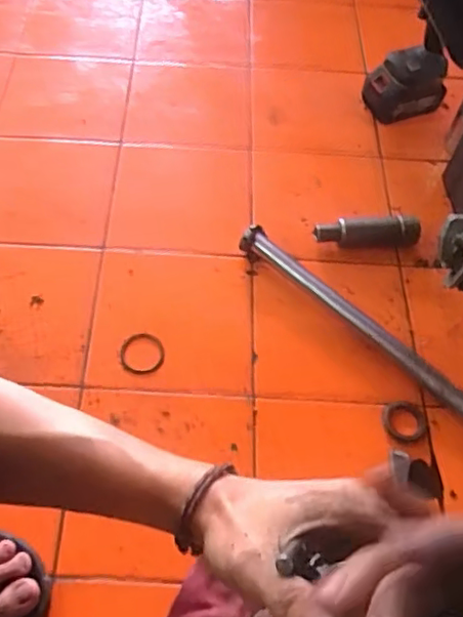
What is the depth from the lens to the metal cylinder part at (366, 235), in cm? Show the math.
Opposite edges: (312, 232), (421, 232)
Actual size across the line of sight ≈ 15.0 cm
Apparent size = 421 - 312 = 109 px
Focal length ≈ 610 px
Depth = focal length * actual size / apparent size = 610 * 15.0 / 109 = 83.9 cm
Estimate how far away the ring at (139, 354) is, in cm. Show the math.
Opposite edges: (118, 354), (165, 354)
Actual size across the line of sight ≈ 5.8 cm
Apparent size = 165 - 118 = 47 px
Depth = focal length * actual size / apparent size = 610 * 5.8 / 47 = 75.3 cm
